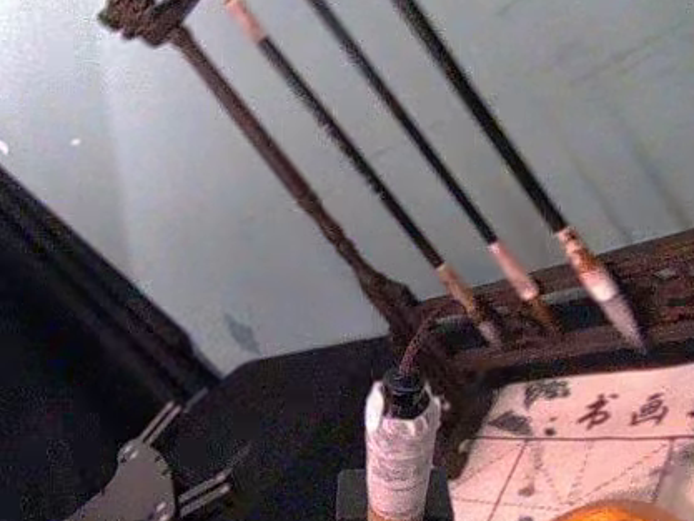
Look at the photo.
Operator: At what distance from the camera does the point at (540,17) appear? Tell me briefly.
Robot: Looking through the camera, the point at (540,17) is about 0.39 m away.
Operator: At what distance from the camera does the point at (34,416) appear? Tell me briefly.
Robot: Looking through the camera, the point at (34,416) is about 0.92 m away.
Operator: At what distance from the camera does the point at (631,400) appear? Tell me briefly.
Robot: Looking through the camera, the point at (631,400) is about 0.38 m away.
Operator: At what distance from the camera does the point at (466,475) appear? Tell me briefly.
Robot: Looking through the camera, the point at (466,475) is about 0.43 m away.
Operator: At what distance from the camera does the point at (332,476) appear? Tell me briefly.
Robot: Looking through the camera, the point at (332,476) is about 0.55 m away.
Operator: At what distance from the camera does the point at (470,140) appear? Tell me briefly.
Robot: Looking through the camera, the point at (470,140) is about 0.48 m away.
